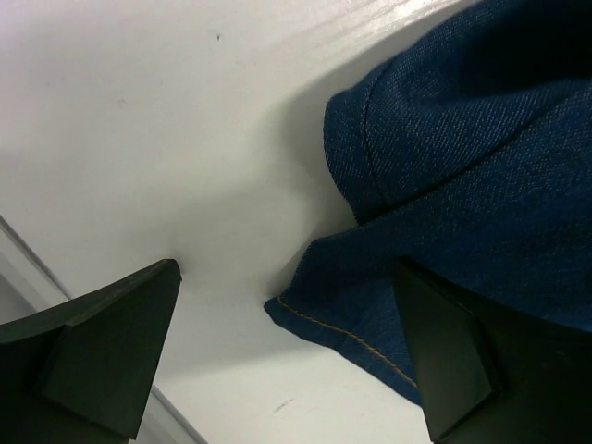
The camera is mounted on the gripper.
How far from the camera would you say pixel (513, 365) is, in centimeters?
6.7 centimeters from the camera.
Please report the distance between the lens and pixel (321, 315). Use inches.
6.2 inches or so.
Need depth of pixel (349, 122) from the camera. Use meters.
Around 0.116 meters.
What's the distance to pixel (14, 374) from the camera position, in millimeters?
Somewhere near 65 millimeters.
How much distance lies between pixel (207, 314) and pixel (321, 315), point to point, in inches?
Close to 2.0 inches.
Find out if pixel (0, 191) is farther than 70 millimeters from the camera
Yes.
